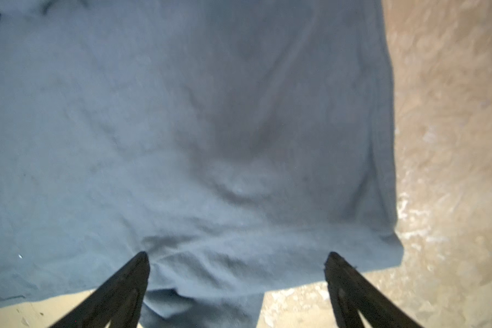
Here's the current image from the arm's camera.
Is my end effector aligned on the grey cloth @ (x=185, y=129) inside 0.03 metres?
no
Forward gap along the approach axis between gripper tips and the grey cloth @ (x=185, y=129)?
7.5 centimetres more.
